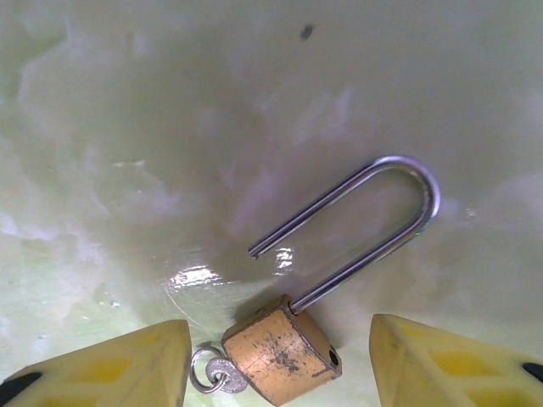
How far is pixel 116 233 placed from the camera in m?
0.111

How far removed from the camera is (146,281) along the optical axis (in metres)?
0.115

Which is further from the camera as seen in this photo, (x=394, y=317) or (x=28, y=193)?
(x=28, y=193)

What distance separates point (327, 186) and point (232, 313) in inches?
2.17

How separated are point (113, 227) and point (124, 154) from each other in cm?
2.6

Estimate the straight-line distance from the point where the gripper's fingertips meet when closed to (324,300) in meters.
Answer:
0.020

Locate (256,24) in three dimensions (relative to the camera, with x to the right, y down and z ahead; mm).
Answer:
(-4, -45, 83)

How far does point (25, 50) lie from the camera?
0.312 ft

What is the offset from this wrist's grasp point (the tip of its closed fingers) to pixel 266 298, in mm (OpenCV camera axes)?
(-4, -5, 16)

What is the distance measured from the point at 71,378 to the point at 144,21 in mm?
86

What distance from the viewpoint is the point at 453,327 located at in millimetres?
101

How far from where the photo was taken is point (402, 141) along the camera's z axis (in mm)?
86

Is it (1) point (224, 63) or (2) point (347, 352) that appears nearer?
(1) point (224, 63)

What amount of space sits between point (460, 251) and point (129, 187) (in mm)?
101

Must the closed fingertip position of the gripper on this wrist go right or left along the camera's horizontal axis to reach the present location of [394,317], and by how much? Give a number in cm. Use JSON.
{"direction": "right", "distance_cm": 3.0}

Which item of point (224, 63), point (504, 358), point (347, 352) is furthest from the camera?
point (347, 352)

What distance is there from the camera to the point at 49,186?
10.9 cm

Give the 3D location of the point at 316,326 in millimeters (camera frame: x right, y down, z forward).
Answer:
(14, 40, 107)

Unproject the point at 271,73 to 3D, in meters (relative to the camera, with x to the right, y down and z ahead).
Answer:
(-0.001, -0.034, 0.086)

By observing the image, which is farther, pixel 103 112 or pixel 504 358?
pixel 103 112

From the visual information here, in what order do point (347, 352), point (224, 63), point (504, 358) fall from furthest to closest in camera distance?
point (347, 352)
point (224, 63)
point (504, 358)

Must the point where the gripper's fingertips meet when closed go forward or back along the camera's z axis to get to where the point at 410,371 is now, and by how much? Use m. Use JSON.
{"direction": "back", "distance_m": 0.026}

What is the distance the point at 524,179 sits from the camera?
0.274 feet

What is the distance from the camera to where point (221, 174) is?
0.319 ft

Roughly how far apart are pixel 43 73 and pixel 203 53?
5.0cm

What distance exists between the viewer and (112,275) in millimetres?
117

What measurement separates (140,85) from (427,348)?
0.322ft
